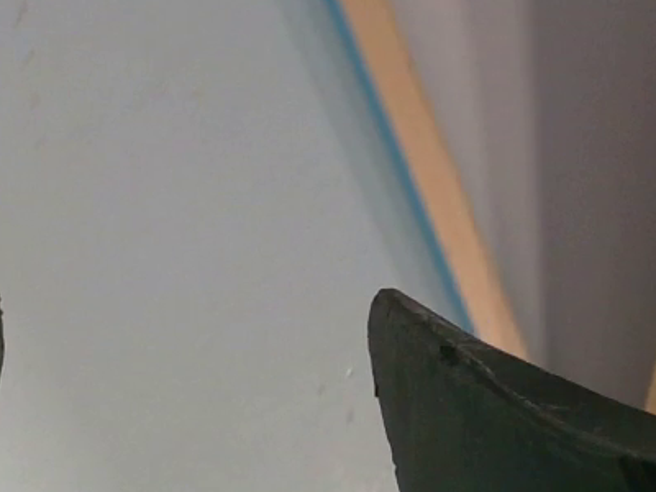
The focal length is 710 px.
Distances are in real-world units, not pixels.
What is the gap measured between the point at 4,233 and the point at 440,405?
18.9cm

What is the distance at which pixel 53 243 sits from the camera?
248mm

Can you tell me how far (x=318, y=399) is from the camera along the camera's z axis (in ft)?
0.969

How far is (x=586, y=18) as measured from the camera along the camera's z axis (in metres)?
0.271

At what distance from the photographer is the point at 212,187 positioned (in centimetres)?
25.6

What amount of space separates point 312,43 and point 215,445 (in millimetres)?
164

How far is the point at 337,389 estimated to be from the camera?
29.6 centimetres

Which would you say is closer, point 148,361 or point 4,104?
point 4,104

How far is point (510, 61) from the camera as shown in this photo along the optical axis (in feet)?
0.880

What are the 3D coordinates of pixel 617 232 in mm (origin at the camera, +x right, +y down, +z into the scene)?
(110, -6, 301)

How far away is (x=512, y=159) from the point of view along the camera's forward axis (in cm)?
28.0

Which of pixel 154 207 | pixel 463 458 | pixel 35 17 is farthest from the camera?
pixel 154 207

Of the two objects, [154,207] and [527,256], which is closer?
[154,207]

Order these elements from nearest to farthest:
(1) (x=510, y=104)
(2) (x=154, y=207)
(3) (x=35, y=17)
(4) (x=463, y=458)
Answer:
(4) (x=463, y=458)
(3) (x=35, y=17)
(2) (x=154, y=207)
(1) (x=510, y=104)

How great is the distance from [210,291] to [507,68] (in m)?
0.136

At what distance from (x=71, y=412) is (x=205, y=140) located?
0.400 feet

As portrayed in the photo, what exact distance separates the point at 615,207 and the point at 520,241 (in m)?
0.039

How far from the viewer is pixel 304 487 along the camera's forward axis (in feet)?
1.010

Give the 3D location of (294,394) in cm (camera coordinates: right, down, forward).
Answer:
(-1.5, 6.0, 29.2)

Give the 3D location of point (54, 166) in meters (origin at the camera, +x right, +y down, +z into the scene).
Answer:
(-0.098, -0.028, 0.239)

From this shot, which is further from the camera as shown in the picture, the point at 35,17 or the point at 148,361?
the point at 148,361

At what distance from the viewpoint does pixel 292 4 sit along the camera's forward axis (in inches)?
9.56

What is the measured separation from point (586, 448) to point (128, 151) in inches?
7.92
